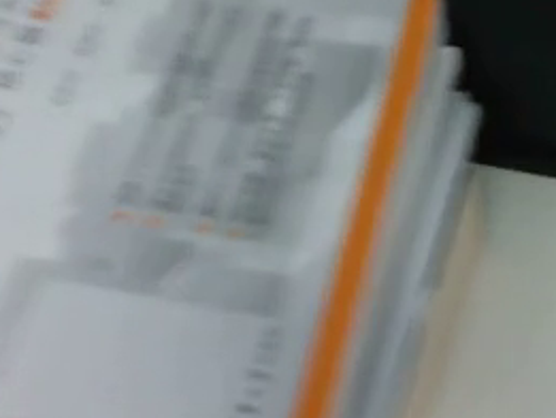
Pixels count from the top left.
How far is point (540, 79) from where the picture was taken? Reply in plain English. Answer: Measured from the camera, point (540, 79) is 39.1 cm away.
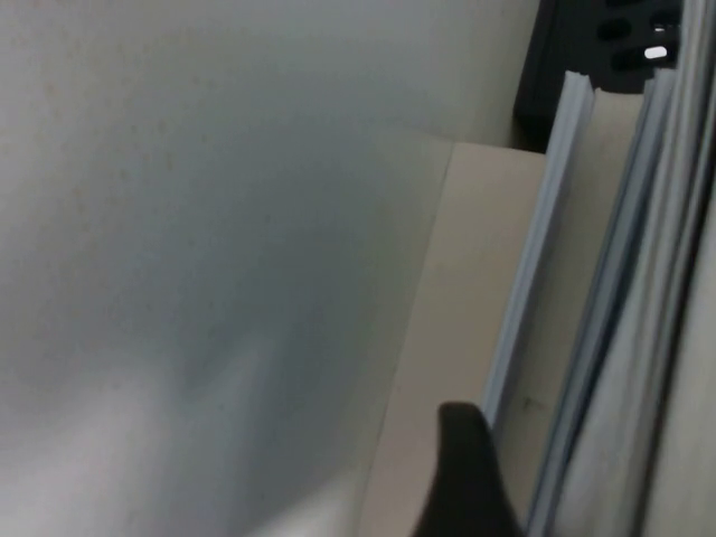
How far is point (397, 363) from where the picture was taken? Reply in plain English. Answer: Measured from the camera, point (397, 363) is 20.8 cm away.
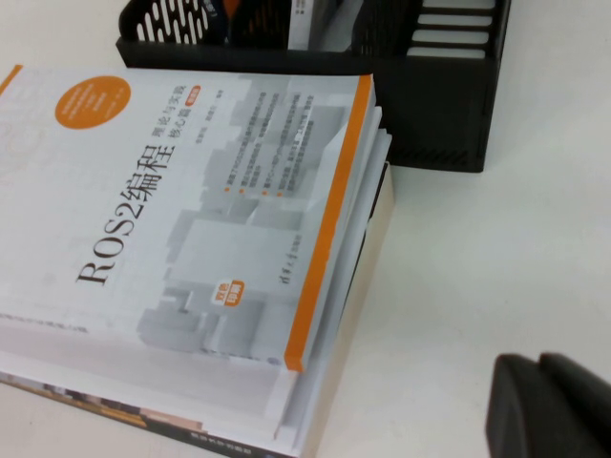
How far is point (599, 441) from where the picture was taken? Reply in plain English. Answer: Measured from the camera, point (599, 441) is 8.4 cm away.
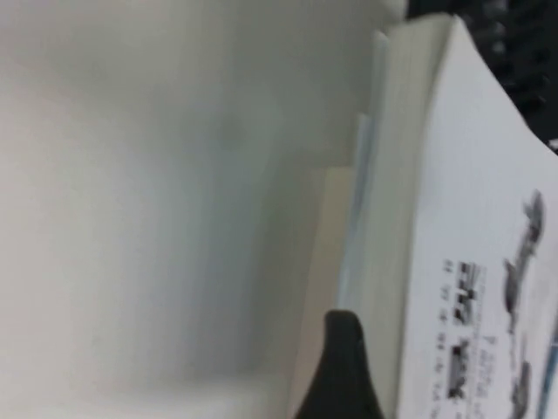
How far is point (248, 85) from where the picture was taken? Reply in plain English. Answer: Measured from the camera, point (248, 85) is 22.7 cm away.
